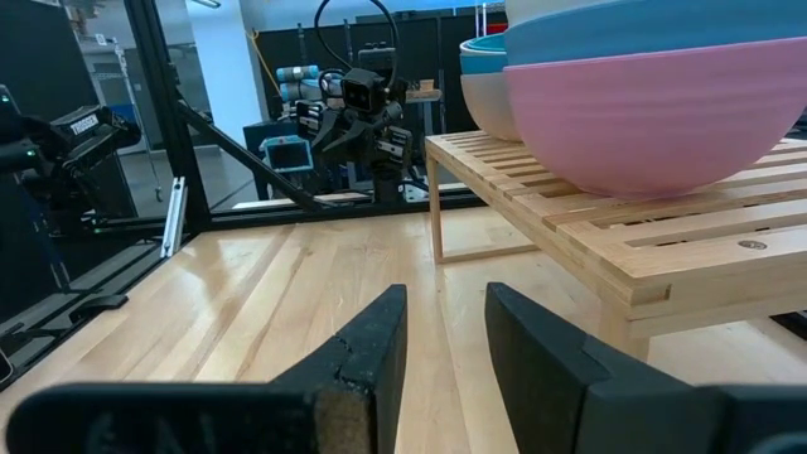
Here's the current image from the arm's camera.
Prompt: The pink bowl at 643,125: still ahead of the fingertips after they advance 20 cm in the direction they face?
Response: no

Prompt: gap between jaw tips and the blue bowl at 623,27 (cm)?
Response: 15 cm

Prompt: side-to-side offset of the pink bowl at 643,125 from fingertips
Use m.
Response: 0.11 m right

